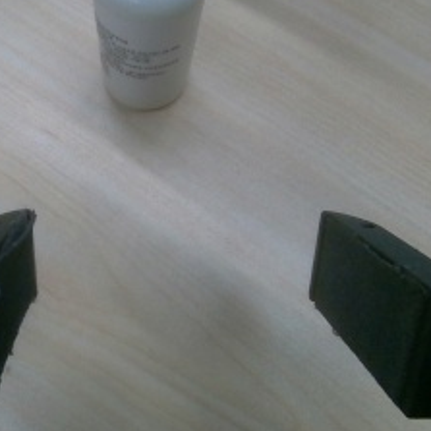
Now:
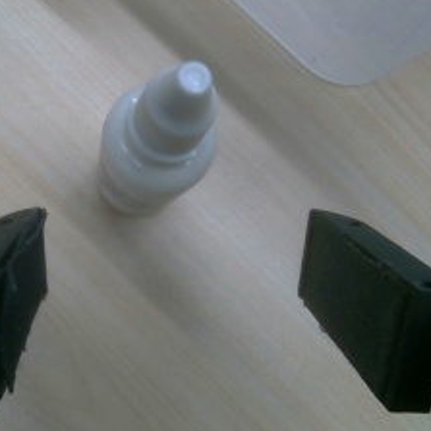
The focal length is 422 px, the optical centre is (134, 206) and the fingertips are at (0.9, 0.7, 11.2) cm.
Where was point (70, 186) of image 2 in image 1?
[78, 93]
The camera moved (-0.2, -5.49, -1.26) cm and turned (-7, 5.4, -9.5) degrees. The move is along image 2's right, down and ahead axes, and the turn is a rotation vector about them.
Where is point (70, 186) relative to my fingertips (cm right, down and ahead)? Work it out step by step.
Match in image 1: (78, 93)
Lens distortion: small
Corrected for the turn = (78, 93) rotated by (7, -5.4, 9.5) degrees = (59, 22)
Disparity in y = 22 - 186 = -164 px
Pixels from centre = 22 - 206 = -184 px
Depth = (focal length * move down - pixels from centre * move ahead) / disparity = (422 * (-5.49) - (-184) * (-1.26)) / (-164) = (-2316.78 - 231.84) / (-164) = -2548.62 / (-164) = 15.5 cm
Right of the camera = (x - centre x) * depth / focal length = (70 - 134) * 15.5 / 422 = -2.4 cm
Down from the camera = (y - centre y) * depth / focal length = (186 - 206) * 15.5 / 422 = -0.7 cm
Offset = (right, down, depth) - fingertips = (-2.4, -0.7, 15.5) - (0.9, 0.7, 11.2) = (-3.3, -1.4, 4.3) cm
Would the fingertips close on that exact spot? no
